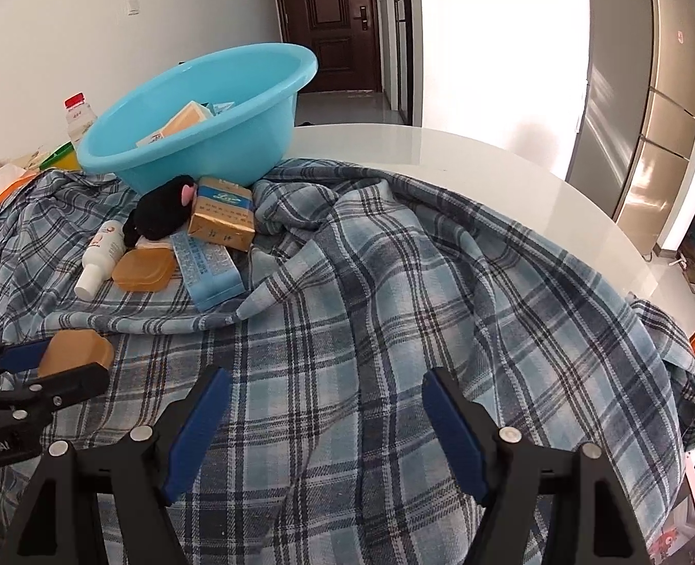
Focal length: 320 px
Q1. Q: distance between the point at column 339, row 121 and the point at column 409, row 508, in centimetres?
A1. 311.7

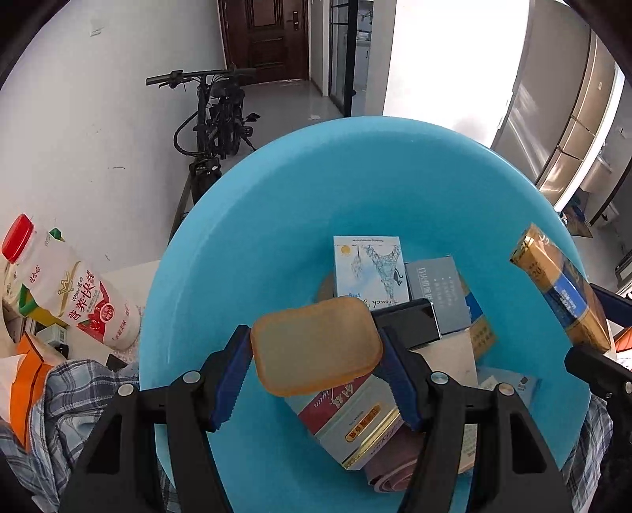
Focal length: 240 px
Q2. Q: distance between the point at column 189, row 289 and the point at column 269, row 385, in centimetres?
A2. 5.6

